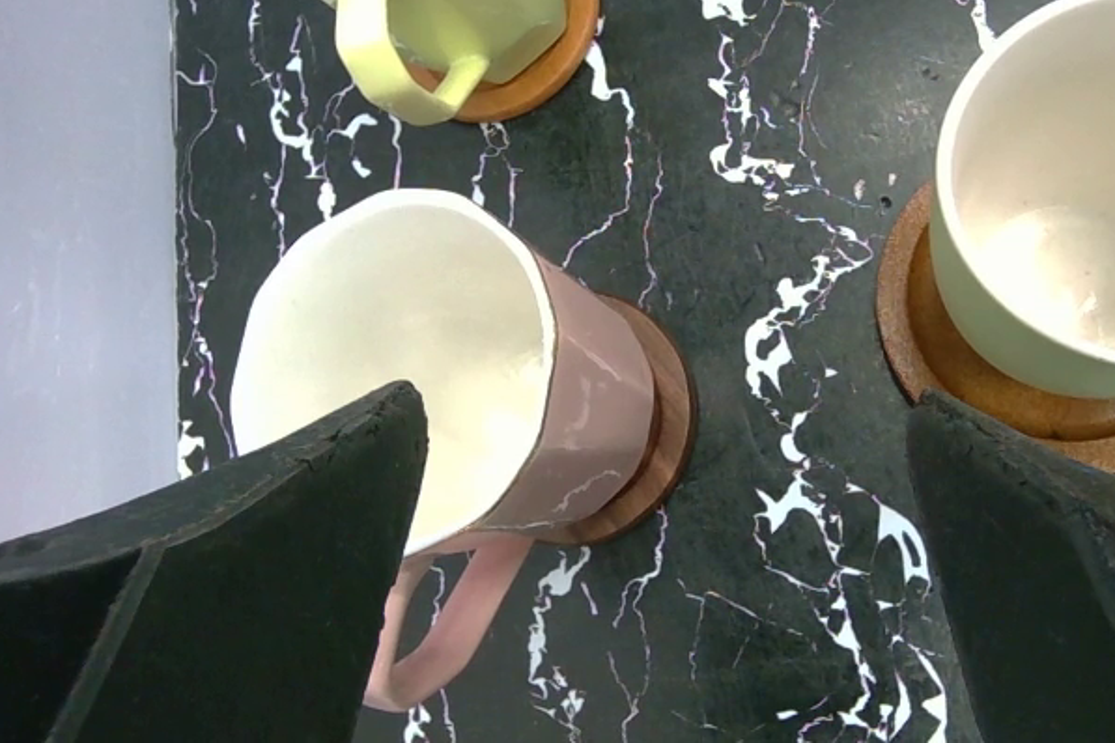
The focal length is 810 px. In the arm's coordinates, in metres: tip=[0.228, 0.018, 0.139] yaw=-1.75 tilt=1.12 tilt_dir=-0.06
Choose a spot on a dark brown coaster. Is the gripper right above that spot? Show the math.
Dark brown coaster: at (654, 480)
Going straight down, the gripper lands at: (761, 441)
Error right in the picture: about -0.035 m
Error up in the picture: about -0.012 m
Picture right, in the arm's axes = (cos(yaw), sin(yaw)) = (cos(-1.75), sin(-1.75)) = (-0.178, -0.984)
Picture up, in the arm's axes = (-sin(yaw), cos(yaw)) = (0.984, -0.178)
Move = error right * picture right + error up * picture up = -0.035 * (-0.178, -0.984) + (-0.012) * (0.984, -0.178) = (-0.006, 0.037) m
Goal = tip + move = (0.228, 0.018) + (-0.006, 0.037) = (0.222, 0.055) m
Length of the move = sqrt((-0.006)^2 + 0.037^2) = 0.037 m
Lined up (within 0.02 m)? 0.037 >= 0.02, so no
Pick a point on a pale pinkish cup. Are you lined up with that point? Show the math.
Pale pinkish cup: at (408, 294)
Going straight down, the gripper lands at: (761, 441)
Error right in the picture: about -0.077 m
Error up in the picture: about 0.033 m
Picture right, in the arm's axes = (cos(yaw), sin(yaw)) = (cos(-1.75), sin(-1.75)) = (-0.178, -0.984)
Picture up, in the arm's axes = (-sin(yaw), cos(yaw)) = (0.984, -0.178)
Move = error right * picture right + error up * picture up = -0.077 * (-0.178, -0.984) + 0.033 * (0.984, -0.178) = (0.046, 0.070) m
Goal = tip + move = (0.228, 0.018) + (0.046, 0.070) = (0.274, 0.088) m
Length of the move = sqrt(0.046^2 + 0.070^2) = 0.084 m
Lined up (within 0.02 m)? 0.084 >= 0.02, so no
